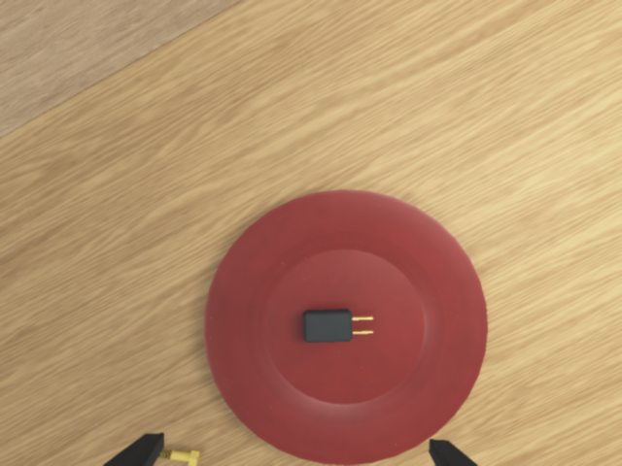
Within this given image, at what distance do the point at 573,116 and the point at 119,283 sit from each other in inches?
17.08

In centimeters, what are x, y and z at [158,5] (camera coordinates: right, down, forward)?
(-40.5, -60.6, 109.1)

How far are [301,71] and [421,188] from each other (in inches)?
5.80

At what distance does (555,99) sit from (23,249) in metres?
0.49

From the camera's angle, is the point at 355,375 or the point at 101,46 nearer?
the point at 355,375

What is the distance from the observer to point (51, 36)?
3.609ft

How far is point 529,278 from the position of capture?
375mm

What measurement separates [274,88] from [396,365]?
10.75 inches

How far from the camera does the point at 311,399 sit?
0.38 metres

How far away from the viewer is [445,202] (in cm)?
36.8

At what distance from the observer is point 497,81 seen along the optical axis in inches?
14.07

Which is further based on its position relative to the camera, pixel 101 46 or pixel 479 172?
pixel 101 46

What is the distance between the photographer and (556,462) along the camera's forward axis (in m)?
0.39

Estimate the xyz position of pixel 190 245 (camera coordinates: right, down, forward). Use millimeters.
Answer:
(-110, 11, 372)

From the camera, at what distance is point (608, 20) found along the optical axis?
0.35 m

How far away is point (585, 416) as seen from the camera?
0.39m

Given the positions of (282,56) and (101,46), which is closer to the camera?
(282,56)
